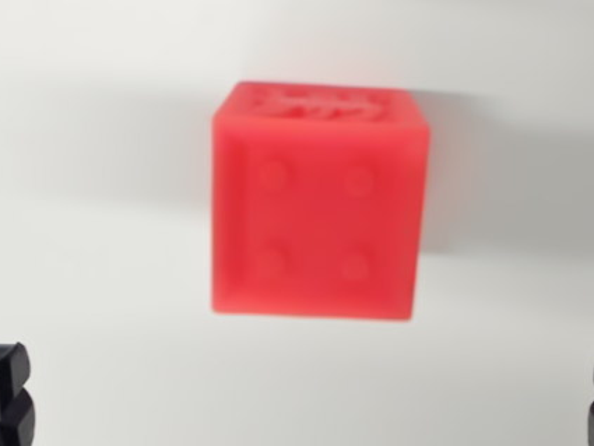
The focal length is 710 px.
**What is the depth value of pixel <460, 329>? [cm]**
Roughly 24.5 cm.

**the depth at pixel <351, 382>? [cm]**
Looks like 25.4 cm.

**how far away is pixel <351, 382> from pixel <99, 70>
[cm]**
About 13.5 cm, straight-line.

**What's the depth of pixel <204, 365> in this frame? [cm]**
Close to 25.4 cm.

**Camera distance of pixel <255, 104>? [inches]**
Around 7.4 in.

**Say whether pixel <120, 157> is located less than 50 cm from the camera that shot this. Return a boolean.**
true

